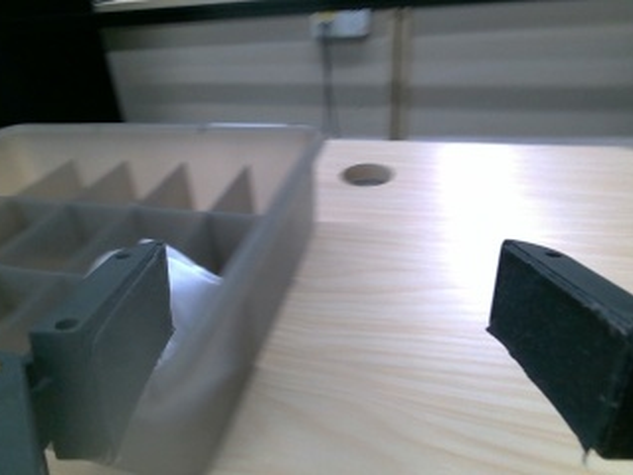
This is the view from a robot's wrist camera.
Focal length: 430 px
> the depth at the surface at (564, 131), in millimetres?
Approximately 1234 millimetres
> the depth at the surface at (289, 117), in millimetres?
Approximately 1466 millimetres
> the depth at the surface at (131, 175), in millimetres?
Approximately 359 millimetres
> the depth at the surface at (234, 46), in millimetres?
Approximately 1391 millimetres
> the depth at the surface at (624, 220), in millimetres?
Approximately 322 millimetres
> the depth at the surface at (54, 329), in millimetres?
Approximately 62 millimetres
